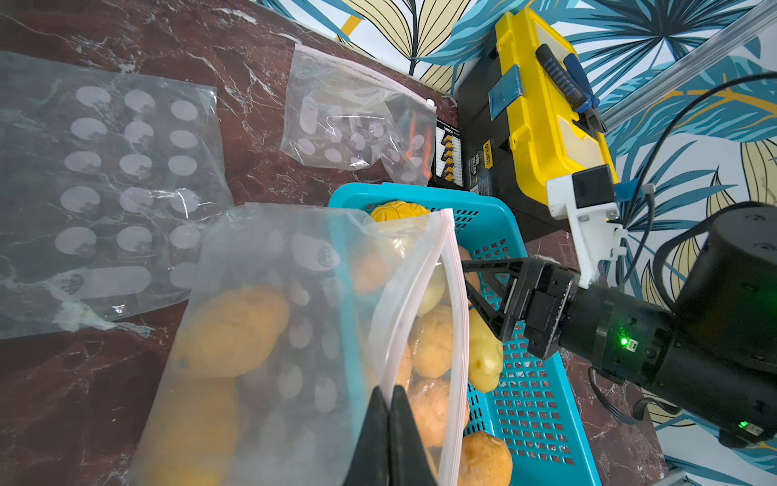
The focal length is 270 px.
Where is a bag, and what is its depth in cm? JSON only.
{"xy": [354, 118], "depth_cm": 44.0}
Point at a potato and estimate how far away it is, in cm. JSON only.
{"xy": [487, 461], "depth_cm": 28.0}
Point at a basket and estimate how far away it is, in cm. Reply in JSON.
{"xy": [527, 412], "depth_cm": 33.3}
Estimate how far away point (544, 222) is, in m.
0.416
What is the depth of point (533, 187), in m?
0.350
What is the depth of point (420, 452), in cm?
6.6
